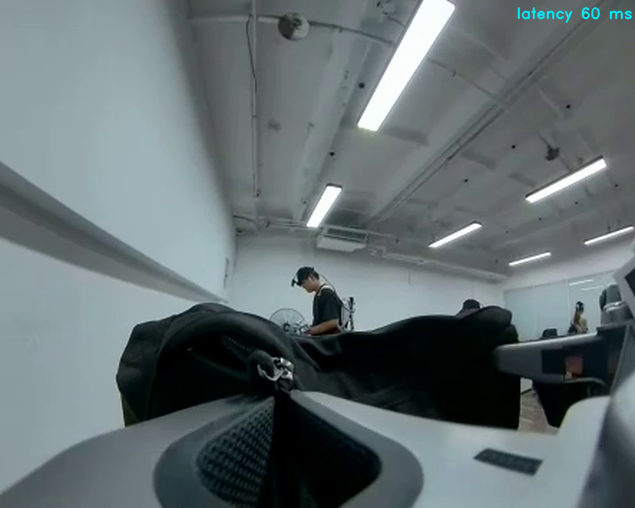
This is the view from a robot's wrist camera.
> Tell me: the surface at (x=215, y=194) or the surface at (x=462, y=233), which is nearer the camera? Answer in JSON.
{"answer": "surface at (x=215, y=194)"}
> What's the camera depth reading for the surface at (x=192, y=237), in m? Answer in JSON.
{"answer_m": 1.72}
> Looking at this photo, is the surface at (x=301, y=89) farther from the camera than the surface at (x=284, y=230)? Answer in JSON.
{"answer": false}
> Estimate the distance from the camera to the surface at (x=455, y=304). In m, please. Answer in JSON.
{"answer_m": 5.08}
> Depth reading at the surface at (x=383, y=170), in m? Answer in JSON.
{"answer_m": 3.10}
